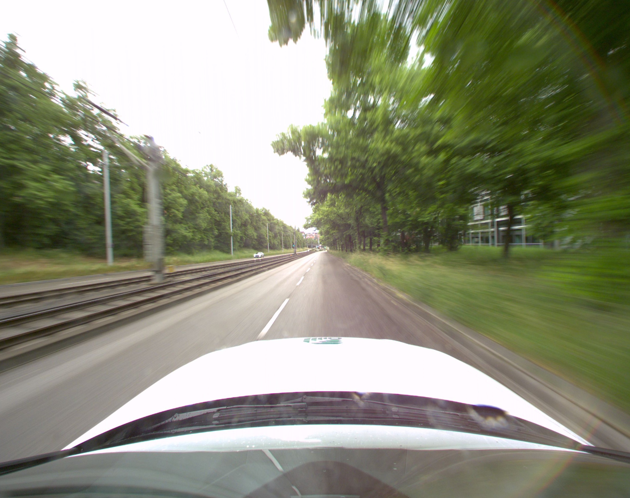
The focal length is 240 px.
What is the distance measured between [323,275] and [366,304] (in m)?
6.98

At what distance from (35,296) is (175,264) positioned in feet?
15.5

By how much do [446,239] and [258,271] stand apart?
19.8 m

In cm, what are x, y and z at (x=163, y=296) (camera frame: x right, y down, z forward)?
(-502, 157, 759)

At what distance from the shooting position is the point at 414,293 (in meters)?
6.04

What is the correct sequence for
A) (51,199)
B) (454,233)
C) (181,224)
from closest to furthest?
(51,199)
(454,233)
(181,224)

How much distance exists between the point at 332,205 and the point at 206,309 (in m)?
17.7

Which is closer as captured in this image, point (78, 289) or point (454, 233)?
point (78, 289)

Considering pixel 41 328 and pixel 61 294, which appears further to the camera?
pixel 61 294

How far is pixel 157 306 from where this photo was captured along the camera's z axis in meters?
6.03

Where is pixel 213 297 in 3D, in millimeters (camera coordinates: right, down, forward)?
(-3473, 1621, 7717)

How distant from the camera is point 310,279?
12.1m

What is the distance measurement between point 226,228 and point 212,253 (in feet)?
22.7

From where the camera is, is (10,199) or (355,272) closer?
(355,272)

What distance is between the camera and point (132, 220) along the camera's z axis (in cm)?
2240

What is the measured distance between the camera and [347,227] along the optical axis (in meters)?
30.1

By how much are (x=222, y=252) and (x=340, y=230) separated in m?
30.2

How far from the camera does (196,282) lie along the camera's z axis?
1177 cm

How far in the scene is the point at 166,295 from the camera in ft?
25.5

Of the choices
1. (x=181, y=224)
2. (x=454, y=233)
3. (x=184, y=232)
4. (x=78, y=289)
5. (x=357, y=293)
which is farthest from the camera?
(x=181, y=224)

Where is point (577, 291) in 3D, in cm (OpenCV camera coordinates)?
(330, 55, 301)

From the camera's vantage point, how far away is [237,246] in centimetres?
5973

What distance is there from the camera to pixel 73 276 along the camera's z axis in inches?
679
